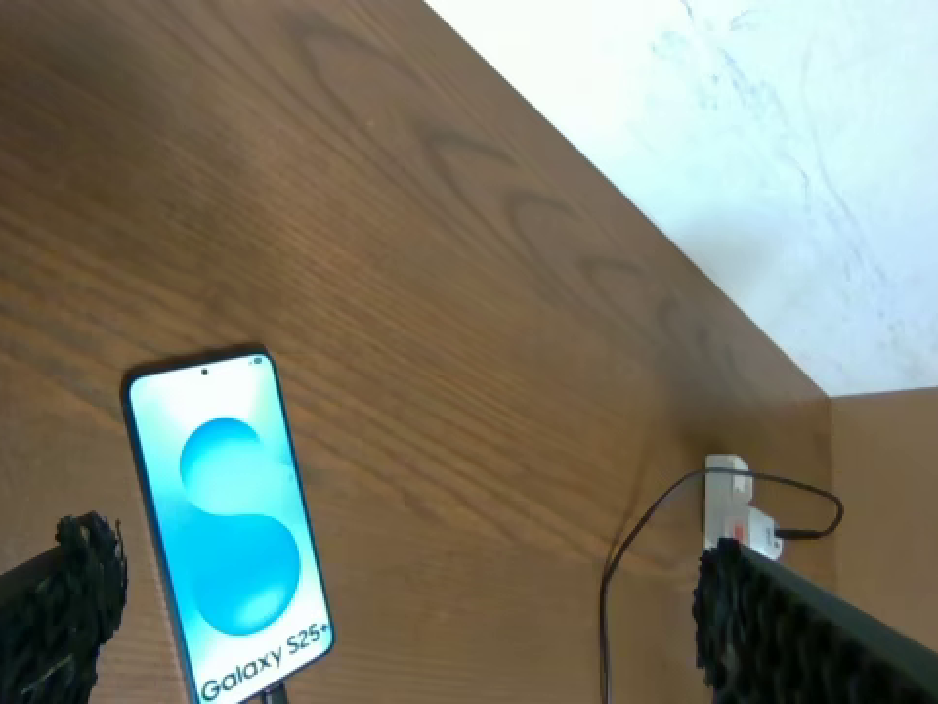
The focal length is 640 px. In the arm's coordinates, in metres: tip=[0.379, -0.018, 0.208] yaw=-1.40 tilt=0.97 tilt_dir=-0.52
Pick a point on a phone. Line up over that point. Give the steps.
Phone: at (202, 401)
Spot straight below the gripper: (32, 529)
Gap right in the picture ≈ 0.061 m
Gap up in the picture ≈ 0.058 m
Picture right, in the arm's axes = (cos(yaw), sin(yaw)) = (cos(-1.40), sin(-1.40)) = (0.170, -0.985)
Picture up, in the arm's axes = (-sin(yaw), cos(yaw)) = (0.985, 0.170)
Move = gap right × picture right + gap up × picture up = 0.061 × (0.170, -0.985) + 0.058 × (0.985, 0.170) = (0.068, -0.050) m
Goal = tip + move = (0.379, -0.018) + (0.068, -0.050) = (0.447, -0.068) m
Length of the move = √(0.068² + (-0.050)²) = 0.084 m
Lined up to begin with (within 0.02 m)? 0.084 ≥ 0.02, so no
